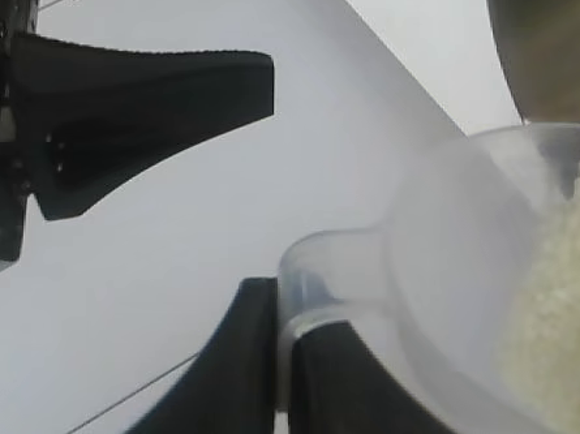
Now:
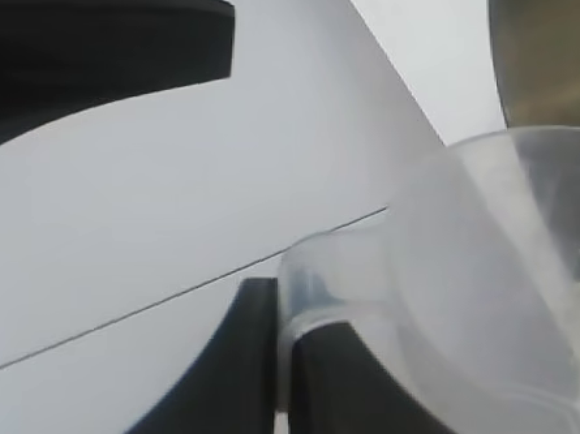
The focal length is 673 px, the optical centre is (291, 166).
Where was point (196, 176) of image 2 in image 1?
[242, 206]
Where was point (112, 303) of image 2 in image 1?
[187, 338]
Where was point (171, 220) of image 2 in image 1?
[227, 252]
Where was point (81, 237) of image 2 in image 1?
[147, 282]
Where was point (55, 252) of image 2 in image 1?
[126, 300]
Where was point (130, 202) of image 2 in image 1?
[187, 241]
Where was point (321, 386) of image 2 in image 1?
on the gripper
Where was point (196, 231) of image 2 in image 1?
[252, 257]
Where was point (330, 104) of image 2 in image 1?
[356, 116]
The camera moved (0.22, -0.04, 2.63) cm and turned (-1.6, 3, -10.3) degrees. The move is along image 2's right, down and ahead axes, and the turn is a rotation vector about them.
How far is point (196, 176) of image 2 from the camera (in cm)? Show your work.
Match in image 1: (242, 206)
Lens distortion: small
Corrected for the turn = (242, 206) rotated by (1.6, -3, 10.3) degrees = (202, 175)
Shift in x = 202 − 196 = 6 px, too small to triangulate
Depth by eye ≈ 54.7 cm
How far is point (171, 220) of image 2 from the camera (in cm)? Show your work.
Match in image 1: (227, 252)
Lens distortion: small
Corrected for the turn = (227, 252) rotated by (1.6, -3, 10.3) degrees = (179, 218)
Shift in x = 179 − 171 = 8 px, too small to triangulate
Depth by eye ≈ 53.2 cm
